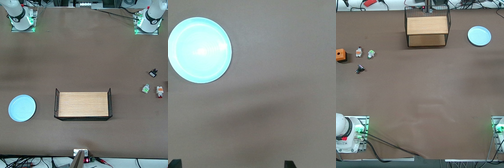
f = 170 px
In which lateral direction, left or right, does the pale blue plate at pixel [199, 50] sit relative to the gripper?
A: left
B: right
A
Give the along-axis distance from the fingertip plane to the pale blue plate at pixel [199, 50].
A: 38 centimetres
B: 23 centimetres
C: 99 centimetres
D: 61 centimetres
A
